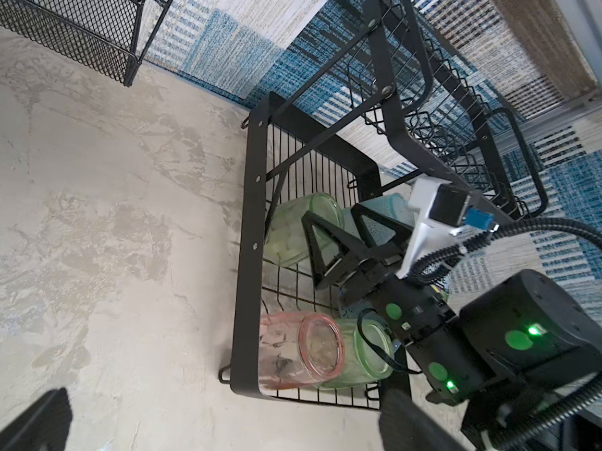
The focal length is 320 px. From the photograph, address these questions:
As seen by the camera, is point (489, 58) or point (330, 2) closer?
point (330, 2)

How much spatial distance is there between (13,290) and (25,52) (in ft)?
0.869

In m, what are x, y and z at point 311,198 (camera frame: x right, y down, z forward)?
(0.008, -0.032, 0.427)

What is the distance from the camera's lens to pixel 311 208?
0.419 meters

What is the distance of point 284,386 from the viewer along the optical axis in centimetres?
34.5

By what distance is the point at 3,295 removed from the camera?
0.238m

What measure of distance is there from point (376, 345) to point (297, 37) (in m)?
0.423

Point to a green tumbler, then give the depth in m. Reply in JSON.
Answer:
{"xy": [361, 354], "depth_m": 0.390}

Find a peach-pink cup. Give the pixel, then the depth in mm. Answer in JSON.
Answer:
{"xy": [295, 354], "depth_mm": 331}

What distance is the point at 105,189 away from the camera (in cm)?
33.7

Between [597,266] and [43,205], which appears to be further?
[597,266]

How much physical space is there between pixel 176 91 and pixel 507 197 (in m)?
0.475

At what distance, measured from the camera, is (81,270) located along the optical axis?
0.957 feet

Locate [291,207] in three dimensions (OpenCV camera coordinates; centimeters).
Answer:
(-1.7, -2.2, 43.9)

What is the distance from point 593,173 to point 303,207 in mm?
638

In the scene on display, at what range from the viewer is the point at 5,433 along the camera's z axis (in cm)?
6.1

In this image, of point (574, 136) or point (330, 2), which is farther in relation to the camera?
point (574, 136)

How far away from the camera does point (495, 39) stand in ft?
1.961

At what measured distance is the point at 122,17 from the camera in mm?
331
